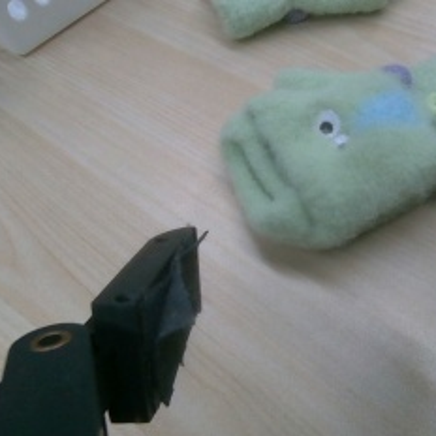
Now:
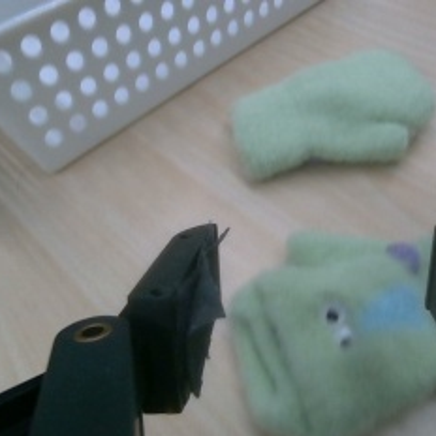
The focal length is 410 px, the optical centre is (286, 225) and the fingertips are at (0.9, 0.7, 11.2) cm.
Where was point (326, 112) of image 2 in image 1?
out of view
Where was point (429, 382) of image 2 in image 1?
[429, 169]
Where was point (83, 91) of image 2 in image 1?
out of view
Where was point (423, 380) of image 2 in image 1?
[423, 166]
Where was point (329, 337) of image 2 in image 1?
[325, 143]
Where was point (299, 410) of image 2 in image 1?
[300, 207]
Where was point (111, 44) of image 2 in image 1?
out of view
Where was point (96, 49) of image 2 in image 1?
out of view
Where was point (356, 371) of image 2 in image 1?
[354, 160]
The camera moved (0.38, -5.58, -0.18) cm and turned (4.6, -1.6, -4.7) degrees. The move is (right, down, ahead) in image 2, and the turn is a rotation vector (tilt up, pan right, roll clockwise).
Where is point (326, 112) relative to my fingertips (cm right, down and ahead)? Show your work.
Same point in image 1: out of view, so can't triangulate
Depth: about 22.2 cm
Right of the camera = (x - centre x) * depth / focal length = (326 - 286) * 22.2 / 410 = 2.2 cm
Down from the camera = (y - centre y) * depth / focal length = (112 - 225) * 22.2 / 410 = -6.1 cm
Offset = (right, down, depth) - fingertips = (2.2, -6.1, 22.2) - (0.9, 0.7, 11.2) = (1.3, -6.8, 11.0) cm
Between the fingers? no
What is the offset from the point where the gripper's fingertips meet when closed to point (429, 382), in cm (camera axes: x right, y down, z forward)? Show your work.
Same point in image 1: (429, 169)
Lens distortion: small
Without the rotation = (429, 169) rotated by (-4.6, 1.6, 4.7) degrees = (444, 214)
Disparity in y = 214 - 382 = -168 px
Pixels from centre = 214 - 225 = -11 px
Depth = (focal length * move down - pixels from centre * move ahead) / disparity = (410 * (-5.58) - (-11) * (-0.18)) / (-168) = (-2287.8 - 1.98) / (-168) = -2289.78 / (-168) = 13.6 cm
Right of the camera = (x - centre x) * depth / focal length = (429 - 286) * 13.6 / 410 = 4.7 cm
Down from the camera = (y - centre y) * depth / focal length = (382 - 225) * 13.6 / 410 = 5.2 cm
Offset = (right, down, depth) - fingertips = (4.7, 5.2, 13.6) - (0.9, 0.7, 11.2) = (3.8, 4.5, 2.4) cm
Between the fingers? no
